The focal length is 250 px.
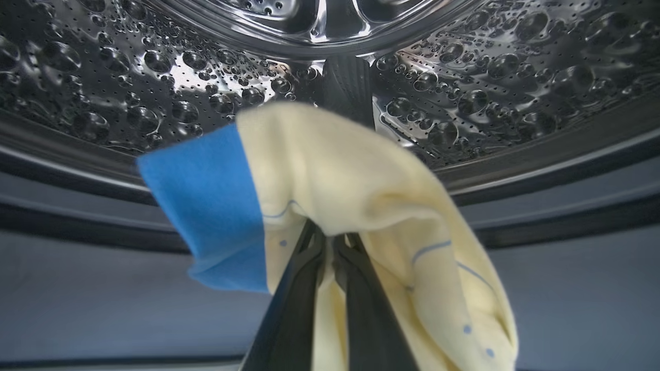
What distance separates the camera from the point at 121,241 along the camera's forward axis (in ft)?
0.441

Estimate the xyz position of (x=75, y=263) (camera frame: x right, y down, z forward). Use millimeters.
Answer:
(-125, 41, 117)

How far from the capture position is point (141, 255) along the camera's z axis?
0.137 meters

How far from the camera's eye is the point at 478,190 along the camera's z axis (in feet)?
0.435

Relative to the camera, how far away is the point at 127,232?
0.138m

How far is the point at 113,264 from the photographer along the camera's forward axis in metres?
0.128

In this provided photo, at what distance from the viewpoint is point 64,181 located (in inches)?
4.95

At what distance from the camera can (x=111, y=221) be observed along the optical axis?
135mm

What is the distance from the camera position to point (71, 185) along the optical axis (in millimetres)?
128
